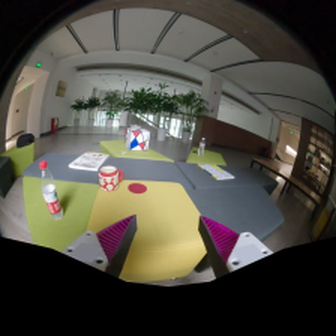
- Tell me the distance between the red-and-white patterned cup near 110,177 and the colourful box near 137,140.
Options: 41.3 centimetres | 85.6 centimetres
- 85.6 centimetres
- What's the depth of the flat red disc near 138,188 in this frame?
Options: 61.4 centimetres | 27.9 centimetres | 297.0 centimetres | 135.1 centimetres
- 61.4 centimetres
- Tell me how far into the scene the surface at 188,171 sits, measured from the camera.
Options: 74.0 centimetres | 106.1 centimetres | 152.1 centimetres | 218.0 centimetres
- 106.1 centimetres
